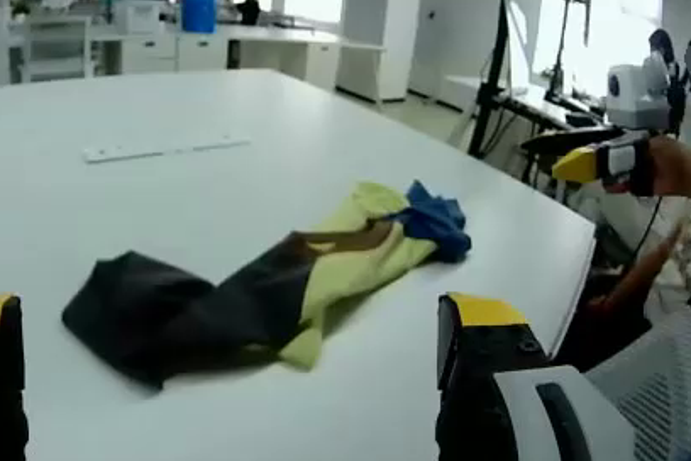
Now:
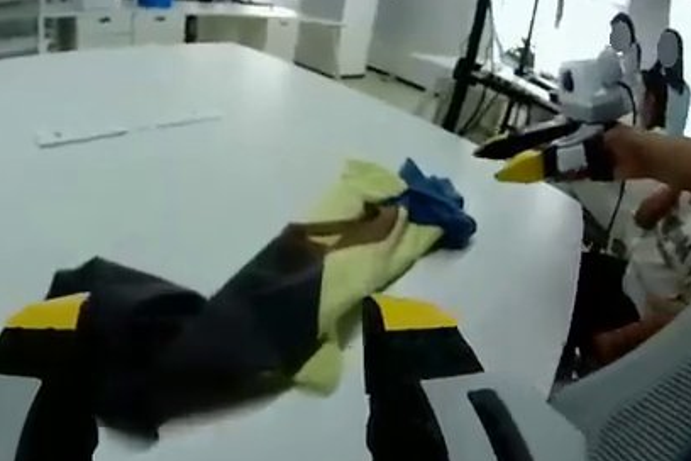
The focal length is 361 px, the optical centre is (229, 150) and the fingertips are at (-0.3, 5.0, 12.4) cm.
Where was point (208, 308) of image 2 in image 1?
[214, 293]
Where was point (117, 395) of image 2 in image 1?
[132, 354]
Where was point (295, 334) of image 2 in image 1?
[283, 319]
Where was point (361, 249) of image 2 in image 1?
[351, 256]
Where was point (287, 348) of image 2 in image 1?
[275, 329]
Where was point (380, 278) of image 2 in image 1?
[369, 281]
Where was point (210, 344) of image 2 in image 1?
[212, 321]
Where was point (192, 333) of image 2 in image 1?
[197, 311]
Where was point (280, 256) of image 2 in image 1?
[279, 257]
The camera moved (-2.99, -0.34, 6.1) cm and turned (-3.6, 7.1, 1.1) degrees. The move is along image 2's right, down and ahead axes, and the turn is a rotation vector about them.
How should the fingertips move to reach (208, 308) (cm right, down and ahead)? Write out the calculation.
In image 1: (214, 293)
Lens distortion: small
With the camera's turn undone = (214, 293) rotated by (3.6, -7.1, -1.1) degrees = (172, 270)
Parallax in y = 270 - 308 = -38 px
Pixels from centre = 270 - 150 = 120 px
Depth = (focal length * move down - pixels from centre * move ahead) / parallax = (361 * (-0.34) - 120 * 6.1) / (-38) = (-122.74 - 732) / (-38) = -854.74 / (-38) = 22.5 cm
Right of the camera: about -1.4 cm
Down from the camera: about 10.6 cm
From the fingertips = (right, down, depth) - fingertips = (-1.4, 10.6, 22.5) - (-0.3, 5.0, 12.4) = (-1.1, 5.6, 10.1) cm
Between the fingers? no
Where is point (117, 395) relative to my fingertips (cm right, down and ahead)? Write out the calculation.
In image 1: (132, 354)
Lens distortion: too large to triangulate
Depth: about 16.1 cm
Right of the camera: about -6.3 cm
Down from the camera: about 13.8 cm
From the fingertips = (right, down, depth) - fingertips = (-6.3, 13.8, 16.1) - (-0.3, 5.0, 12.4) = (-6.0, 8.8, 3.7) cm
Between the fingers? no
